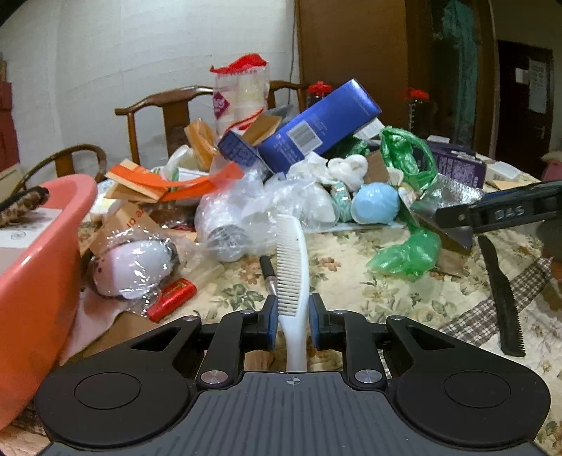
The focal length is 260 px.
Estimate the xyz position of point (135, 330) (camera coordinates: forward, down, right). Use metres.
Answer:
(0.162, 0.070, -0.116)

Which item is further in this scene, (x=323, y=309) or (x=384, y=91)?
(x=384, y=91)

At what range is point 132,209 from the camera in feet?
0.80

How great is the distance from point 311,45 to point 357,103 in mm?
1269

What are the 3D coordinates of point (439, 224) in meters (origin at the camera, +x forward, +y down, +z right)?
(0.191, -0.010, 0.121)

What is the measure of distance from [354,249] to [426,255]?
0.07 metres

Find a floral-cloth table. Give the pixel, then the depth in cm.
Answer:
(351,266), 22.9 cm

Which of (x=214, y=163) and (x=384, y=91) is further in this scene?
(x=384, y=91)

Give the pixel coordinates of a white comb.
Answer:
(292, 266)

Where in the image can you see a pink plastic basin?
(42, 266)

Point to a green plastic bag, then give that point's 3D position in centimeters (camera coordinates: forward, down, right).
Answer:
[413,252], at (20.3, 1.3, 10.2)

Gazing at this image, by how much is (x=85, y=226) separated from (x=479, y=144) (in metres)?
1.71

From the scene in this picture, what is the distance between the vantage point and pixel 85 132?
98.1cm

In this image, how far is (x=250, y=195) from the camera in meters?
0.27

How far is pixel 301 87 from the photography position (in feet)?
3.98

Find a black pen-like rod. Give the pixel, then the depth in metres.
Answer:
(268, 275), 0.216 metres

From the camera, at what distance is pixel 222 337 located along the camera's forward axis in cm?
8.0

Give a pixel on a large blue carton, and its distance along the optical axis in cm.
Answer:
(323, 126), 31.4 cm

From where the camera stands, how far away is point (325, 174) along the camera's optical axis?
11.31 inches

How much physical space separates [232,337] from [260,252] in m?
0.16

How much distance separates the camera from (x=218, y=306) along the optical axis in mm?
192

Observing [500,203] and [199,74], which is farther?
[199,74]

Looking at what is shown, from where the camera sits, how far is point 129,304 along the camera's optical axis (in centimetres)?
17.6
